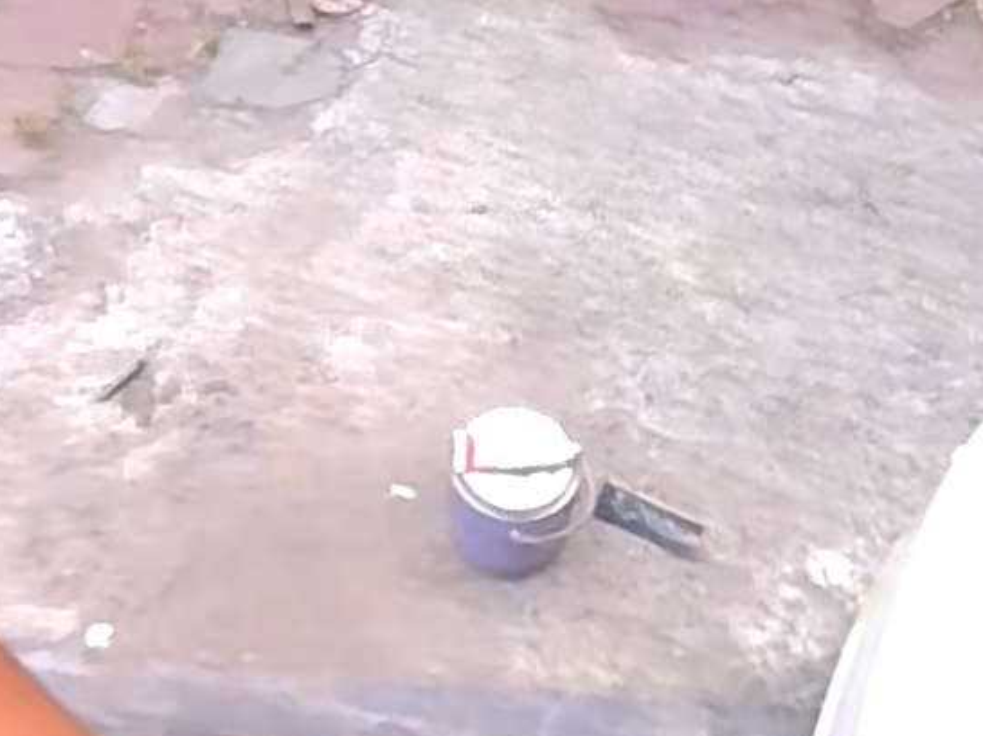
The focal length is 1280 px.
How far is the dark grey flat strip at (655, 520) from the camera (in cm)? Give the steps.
Edges: (596, 496), (703, 544)
True size ≈ 15.3 cm
Size in the image = √((703 - 596)² + (544 - 496)²) = 117 px
Depth = focal length × true size / size in the image = 1280 × 15.3 / 117 = 167.4 cm
